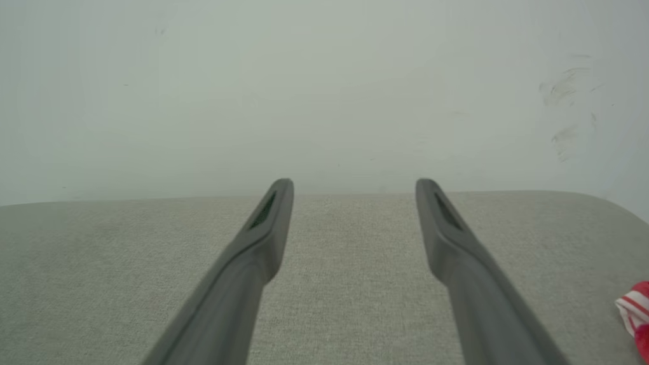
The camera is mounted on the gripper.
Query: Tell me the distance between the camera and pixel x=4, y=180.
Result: 80.5cm.
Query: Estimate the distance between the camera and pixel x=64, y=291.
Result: 32.6cm.
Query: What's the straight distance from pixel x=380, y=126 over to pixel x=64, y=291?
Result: 50.2cm.
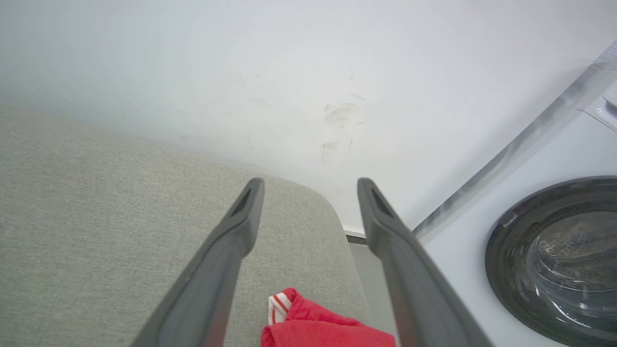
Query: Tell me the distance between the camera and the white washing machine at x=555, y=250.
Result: 59.7cm.
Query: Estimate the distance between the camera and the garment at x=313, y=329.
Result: 22.9cm.
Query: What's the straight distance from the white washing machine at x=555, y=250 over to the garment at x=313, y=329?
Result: 75.4cm.
